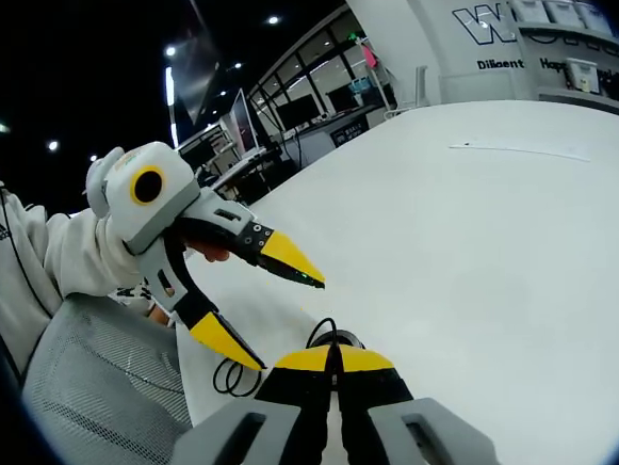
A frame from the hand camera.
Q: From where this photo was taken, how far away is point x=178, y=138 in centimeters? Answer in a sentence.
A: Point x=178, y=138 appears at a camera distance of 445.4 cm.
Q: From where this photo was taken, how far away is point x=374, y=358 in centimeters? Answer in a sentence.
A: Point x=374, y=358 appears at a camera distance of 8.4 cm.
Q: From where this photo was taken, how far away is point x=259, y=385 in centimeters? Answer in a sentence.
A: Point x=259, y=385 appears at a camera distance of 15.7 cm.
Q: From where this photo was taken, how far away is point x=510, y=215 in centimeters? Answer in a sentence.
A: Point x=510, y=215 appears at a camera distance of 16.2 cm.
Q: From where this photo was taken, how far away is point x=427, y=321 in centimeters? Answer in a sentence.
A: Point x=427, y=321 appears at a camera distance of 13.7 cm.
